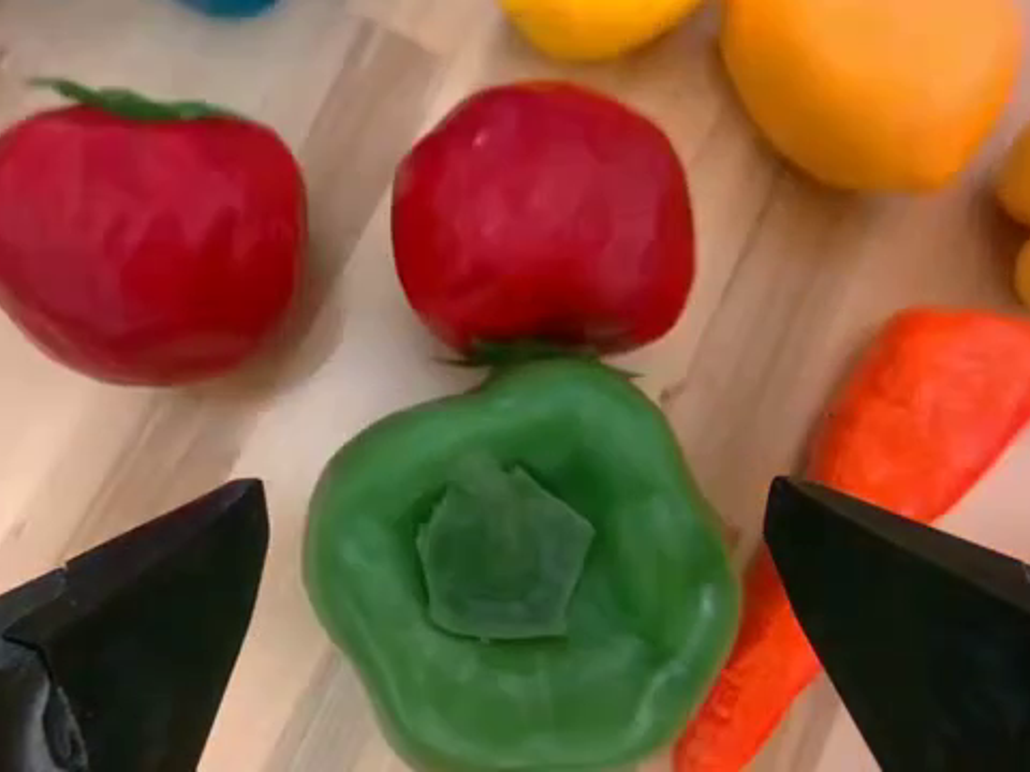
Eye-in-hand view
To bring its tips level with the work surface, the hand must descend 3.1in.
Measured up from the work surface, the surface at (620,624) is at 2.8in.
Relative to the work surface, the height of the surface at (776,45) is 1.4in.
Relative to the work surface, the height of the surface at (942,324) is 1.3in.
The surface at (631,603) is 2.9in above the work surface.
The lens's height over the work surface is 7.4in.
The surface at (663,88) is 0.0in above the work surface.
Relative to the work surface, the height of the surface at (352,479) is 2.7in.
